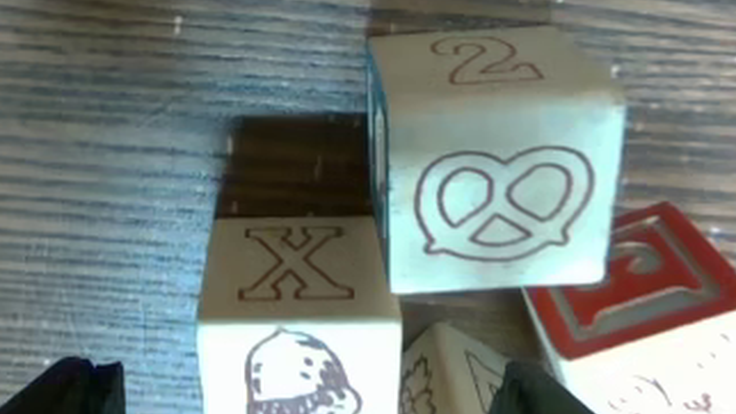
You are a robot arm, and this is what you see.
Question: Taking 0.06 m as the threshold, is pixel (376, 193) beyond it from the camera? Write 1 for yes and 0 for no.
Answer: 1

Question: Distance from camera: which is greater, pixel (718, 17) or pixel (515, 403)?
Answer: Pixel (718, 17)

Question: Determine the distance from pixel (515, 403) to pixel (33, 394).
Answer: 0.056 m

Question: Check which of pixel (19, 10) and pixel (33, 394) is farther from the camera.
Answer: Pixel (19, 10)

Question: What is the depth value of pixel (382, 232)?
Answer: 0.108 m

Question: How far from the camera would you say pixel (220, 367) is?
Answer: 0.111 m

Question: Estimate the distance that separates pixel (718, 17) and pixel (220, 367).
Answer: 0.096 m

